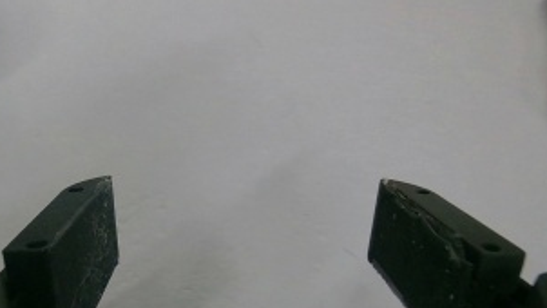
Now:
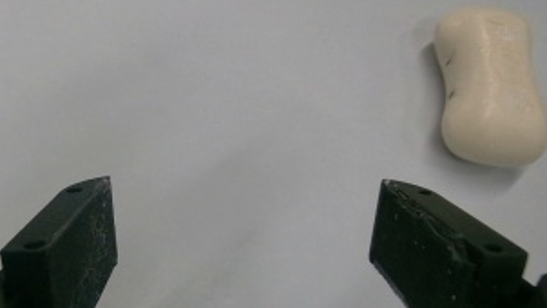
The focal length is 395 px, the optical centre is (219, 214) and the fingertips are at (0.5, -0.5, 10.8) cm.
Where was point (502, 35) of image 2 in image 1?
out of view
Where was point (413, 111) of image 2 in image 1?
[534, 63]
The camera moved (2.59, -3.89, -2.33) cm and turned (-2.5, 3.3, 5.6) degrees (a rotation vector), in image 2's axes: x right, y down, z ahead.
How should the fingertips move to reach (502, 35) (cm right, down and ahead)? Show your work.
Match in image 1: out of view, so can't triangulate
Estimated depth ≈ 20.3 cm
Right of the camera ≈ 14.7 cm
Down from the camera ≈ -9.3 cm
From the fingertips = (right, down, depth) - fingertips = (14.7, -9.3, 20.3) - (0.5, -0.5, 10.8) = (14.2, -8.8, 9.5) cm
Is that point where the fingertips would close? no
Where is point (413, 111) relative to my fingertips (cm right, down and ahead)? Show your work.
Match in image 1: (534, 63)
Lens distortion: small
With the camera's turn undone = (534, 63) rotated by (2.5, -3.3, -5.6) degrees = (488, 21)
Disparity in y = 21 - 111 = -90 px
Pixels from centre = 21 - 214 = -193 px
Depth = (focal length × move down - pixels from centre × move ahead) / disparity = (395 × (-3.89) - (-193) × (-2.33)) / (-90) = (-1536.55 - 449.69) / (-90) = -1986.24 / (-90) = 22.1 cm
Right of the camera ≈ 11.0 cm
Down from the camera ≈ -5.8 cm
From the fingertips = (right, down, depth) - fingertips = (11.0, -5.8, 22.1) - (0.5, -0.5, 10.8) = (10.5, -5.3, 11.3) cm
Is that point where the fingertips would close? no
